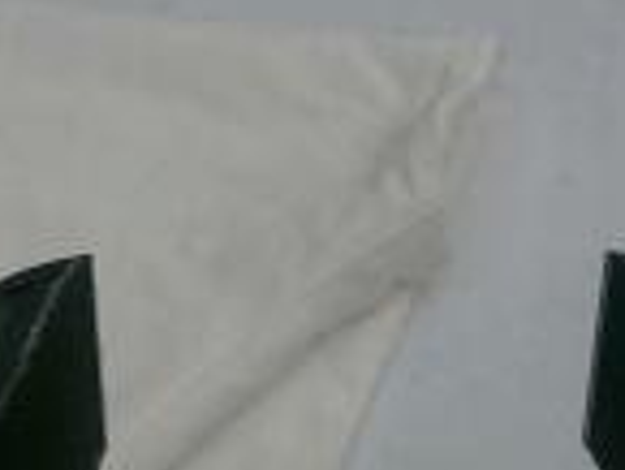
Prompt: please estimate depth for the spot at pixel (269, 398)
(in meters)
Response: 0.178 meters

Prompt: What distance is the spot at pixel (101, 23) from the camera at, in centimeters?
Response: 29.2 centimeters

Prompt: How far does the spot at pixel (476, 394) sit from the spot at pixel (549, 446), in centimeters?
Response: 1.7 centimeters

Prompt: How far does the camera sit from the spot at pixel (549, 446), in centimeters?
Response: 17.4 centimeters

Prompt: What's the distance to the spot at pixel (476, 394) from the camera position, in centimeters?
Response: 18.4 centimeters

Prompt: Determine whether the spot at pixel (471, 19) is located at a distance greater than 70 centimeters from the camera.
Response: no

